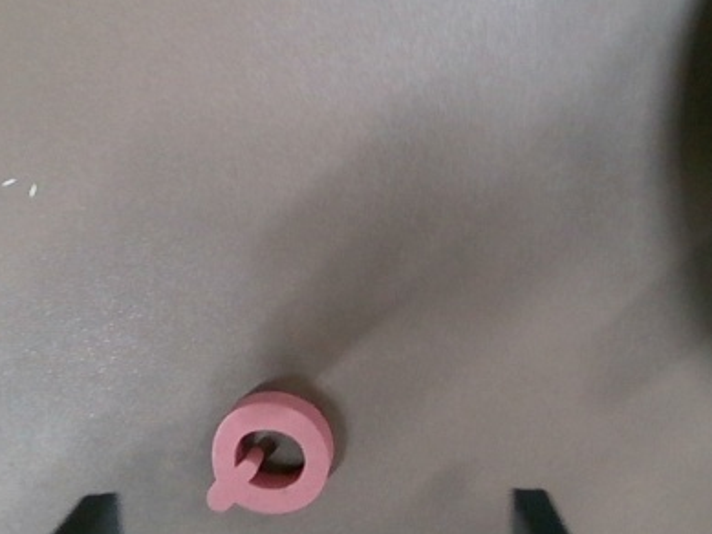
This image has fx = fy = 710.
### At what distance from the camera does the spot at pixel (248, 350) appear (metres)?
0.192 metres

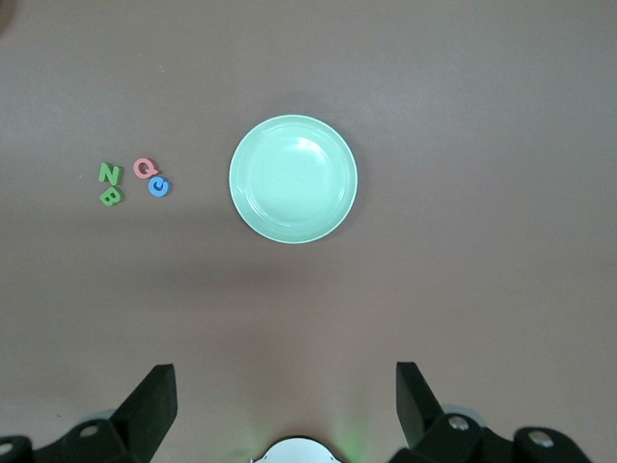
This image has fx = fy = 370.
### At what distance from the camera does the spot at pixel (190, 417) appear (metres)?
0.696 metres

